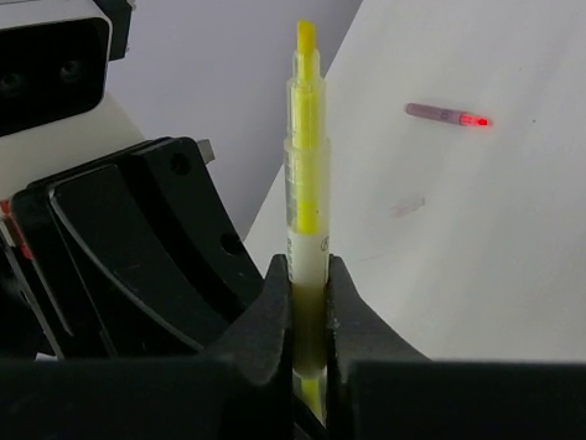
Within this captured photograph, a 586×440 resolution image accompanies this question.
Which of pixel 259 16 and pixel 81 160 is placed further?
pixel 259 16

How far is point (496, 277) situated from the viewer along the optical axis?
0.32 m

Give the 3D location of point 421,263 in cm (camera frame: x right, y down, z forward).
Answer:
(10.3, 3.4, 38.3)

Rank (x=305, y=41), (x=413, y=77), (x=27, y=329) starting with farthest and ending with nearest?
(x=413, y=77), (x=27, y=329), (x=305, y=41)

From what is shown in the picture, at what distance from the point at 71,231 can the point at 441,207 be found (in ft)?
0.99

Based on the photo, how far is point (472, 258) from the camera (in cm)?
34.0

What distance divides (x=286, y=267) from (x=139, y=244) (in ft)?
0.16

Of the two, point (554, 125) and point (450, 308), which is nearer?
point (554, 125)

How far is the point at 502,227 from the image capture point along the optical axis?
0.33 meters

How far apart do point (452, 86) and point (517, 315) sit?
0.21 meters

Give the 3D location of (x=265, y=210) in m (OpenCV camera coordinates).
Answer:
(-0.037, -0.014, 0.676)

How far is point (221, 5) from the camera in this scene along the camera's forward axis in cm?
62.0

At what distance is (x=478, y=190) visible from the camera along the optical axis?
354 millimetres

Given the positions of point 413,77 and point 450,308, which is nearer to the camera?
point 450,308

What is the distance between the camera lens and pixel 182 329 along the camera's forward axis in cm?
14.5

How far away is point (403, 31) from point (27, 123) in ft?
1.44

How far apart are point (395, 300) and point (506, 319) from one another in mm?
107

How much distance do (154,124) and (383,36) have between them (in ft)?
1.06

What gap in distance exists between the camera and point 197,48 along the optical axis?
63.4cm

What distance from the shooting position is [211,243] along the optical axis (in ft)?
0.53

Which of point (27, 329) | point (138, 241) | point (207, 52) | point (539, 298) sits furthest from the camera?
point (207, 52)

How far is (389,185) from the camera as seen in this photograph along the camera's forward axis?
0.45 meters

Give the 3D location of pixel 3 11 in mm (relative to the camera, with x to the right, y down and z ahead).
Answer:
(-79, -57, 133)
